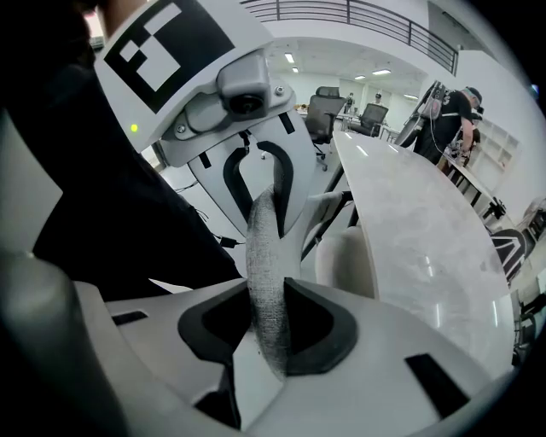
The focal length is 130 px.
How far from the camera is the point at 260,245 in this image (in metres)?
0.10

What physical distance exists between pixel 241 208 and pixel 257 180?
1.59 metres

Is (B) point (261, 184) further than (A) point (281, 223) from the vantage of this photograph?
Yes

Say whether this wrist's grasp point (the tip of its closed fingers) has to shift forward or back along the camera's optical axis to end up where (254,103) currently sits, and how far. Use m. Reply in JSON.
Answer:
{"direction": "back", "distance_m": 0.038}

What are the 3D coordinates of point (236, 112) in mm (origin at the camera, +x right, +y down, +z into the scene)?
(-24, -70, 72)

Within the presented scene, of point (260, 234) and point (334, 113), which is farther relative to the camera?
point (334, 113)

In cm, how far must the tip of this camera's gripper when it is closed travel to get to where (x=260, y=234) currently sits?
3.8

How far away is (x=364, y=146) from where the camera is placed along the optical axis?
0.40 m

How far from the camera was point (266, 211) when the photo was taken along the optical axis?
0.402ft

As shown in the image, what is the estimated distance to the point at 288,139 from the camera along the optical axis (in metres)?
0.09

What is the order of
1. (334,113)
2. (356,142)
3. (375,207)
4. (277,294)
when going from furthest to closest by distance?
(334,113), (356,142), (375,207), (277,294)

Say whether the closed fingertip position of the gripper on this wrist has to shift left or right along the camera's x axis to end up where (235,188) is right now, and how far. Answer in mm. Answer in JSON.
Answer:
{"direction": "left", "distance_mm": 26}

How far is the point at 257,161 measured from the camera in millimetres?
1929

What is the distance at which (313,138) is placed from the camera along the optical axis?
135.7 cm

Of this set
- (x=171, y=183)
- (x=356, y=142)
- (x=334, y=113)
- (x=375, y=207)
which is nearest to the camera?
(x=375, y=207)

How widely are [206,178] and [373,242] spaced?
0.21 metres

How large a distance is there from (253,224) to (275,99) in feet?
0.33

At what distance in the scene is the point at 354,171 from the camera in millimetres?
271

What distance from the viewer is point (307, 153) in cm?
9.6

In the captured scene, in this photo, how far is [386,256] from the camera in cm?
13.7

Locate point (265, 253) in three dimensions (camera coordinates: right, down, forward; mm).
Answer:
(-5, 30, 101)

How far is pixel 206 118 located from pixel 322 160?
214.3cm

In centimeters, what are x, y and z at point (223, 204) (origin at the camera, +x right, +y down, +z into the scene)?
(-4.4, -1.1, 11.1)

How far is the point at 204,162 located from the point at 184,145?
0.02m

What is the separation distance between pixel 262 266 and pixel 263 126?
106 millimetres

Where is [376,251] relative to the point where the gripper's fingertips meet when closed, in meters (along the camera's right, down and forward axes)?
(0.148, -0.006, 0.037)
